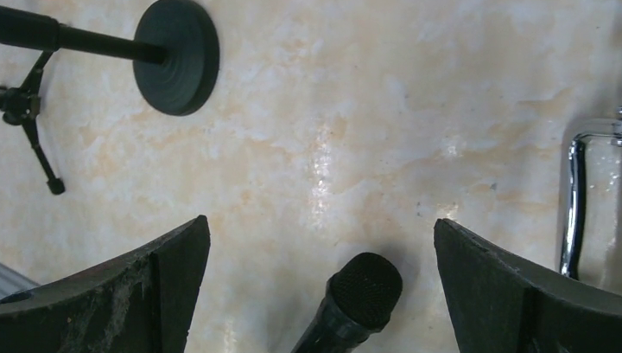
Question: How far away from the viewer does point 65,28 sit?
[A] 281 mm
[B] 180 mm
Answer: [A] 281 mm

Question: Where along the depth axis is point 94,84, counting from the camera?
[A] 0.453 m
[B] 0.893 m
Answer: [A] 0.453 m

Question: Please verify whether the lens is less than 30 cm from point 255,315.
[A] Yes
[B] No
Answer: [B] No

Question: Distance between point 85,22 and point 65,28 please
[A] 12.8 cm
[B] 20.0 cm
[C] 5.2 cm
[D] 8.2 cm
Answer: [B] 20.0 cm

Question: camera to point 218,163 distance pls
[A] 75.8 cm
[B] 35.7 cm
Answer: [B] 35.7 cm

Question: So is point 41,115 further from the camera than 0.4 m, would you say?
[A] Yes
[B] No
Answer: [A] Yes

